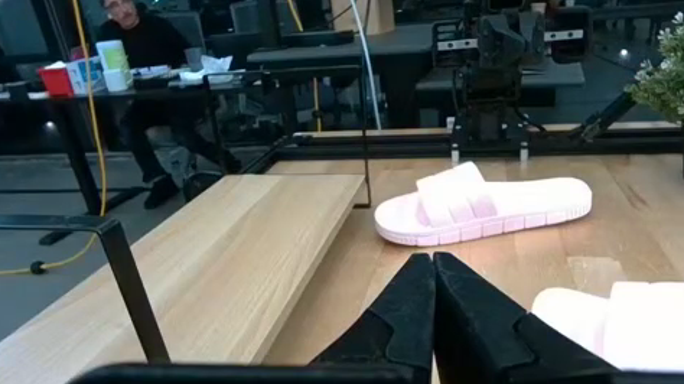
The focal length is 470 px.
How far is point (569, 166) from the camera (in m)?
0.709
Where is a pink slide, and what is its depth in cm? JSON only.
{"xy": [463, 208], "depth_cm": 51.8}
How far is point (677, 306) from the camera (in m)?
0.298
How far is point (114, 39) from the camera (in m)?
2.372
